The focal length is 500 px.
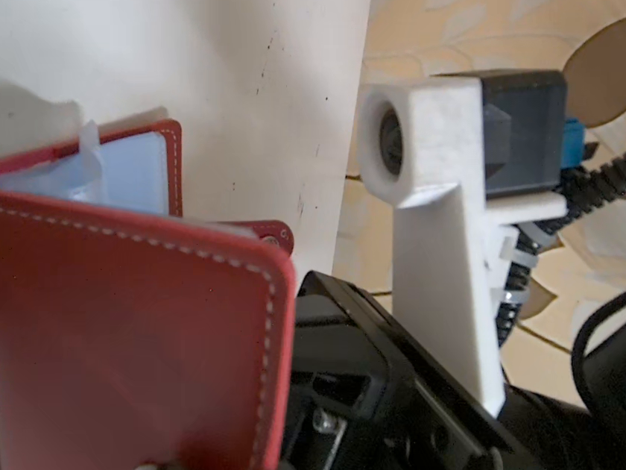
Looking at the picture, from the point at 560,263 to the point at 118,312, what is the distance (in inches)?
24.35

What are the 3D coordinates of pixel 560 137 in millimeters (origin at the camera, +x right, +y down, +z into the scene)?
(63, -24, 143)

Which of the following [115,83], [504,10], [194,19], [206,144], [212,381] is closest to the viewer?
[212,381]

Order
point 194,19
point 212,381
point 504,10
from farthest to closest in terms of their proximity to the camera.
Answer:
point 504,10, point 194,19, point 212,381

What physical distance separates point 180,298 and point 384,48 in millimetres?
635

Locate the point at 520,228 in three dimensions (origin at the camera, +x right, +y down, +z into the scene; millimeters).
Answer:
(56, -2, 151)

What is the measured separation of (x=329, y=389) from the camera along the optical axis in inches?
5.57

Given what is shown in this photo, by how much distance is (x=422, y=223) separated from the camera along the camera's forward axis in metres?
0.150

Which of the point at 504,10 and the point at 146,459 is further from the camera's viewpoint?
the point at 504,10

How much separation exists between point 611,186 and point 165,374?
0.131m

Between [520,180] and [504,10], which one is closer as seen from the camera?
[520,180]

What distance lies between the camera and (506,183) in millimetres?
142

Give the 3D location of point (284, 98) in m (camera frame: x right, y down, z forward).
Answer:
(-0.020, -0.080, 0.310)

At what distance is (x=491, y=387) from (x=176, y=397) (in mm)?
90

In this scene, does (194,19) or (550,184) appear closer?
(550,184)

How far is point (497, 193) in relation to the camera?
143 mm

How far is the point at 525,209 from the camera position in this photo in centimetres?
14.5

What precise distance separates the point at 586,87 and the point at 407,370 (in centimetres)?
58.6

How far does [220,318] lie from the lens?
0.271 feet

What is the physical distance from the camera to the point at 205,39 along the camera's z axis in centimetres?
18.8

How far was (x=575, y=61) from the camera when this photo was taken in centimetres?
62.5

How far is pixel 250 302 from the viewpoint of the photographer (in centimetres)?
8.0

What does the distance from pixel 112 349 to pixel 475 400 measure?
3.93 inches
